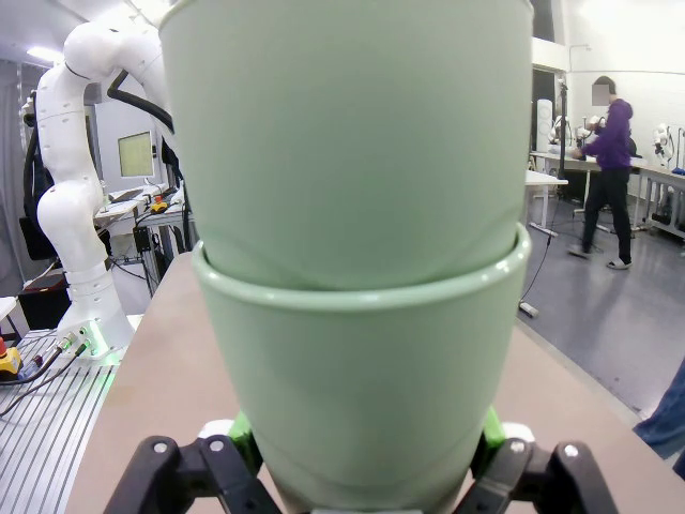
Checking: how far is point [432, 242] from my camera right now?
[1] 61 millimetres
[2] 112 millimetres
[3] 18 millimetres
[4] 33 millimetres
[1] 61 millimetres
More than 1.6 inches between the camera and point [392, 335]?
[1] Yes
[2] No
[1] Yes
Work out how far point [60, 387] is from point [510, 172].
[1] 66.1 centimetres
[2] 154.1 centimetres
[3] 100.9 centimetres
[3] 100.9 centimetres
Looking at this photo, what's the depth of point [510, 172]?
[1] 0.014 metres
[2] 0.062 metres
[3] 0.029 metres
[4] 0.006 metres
[2] 0.062 metres
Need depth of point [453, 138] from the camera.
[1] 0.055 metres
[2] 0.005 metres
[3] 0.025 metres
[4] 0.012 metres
[1] 0.055 metres
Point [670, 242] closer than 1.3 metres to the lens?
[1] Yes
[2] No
[2] No
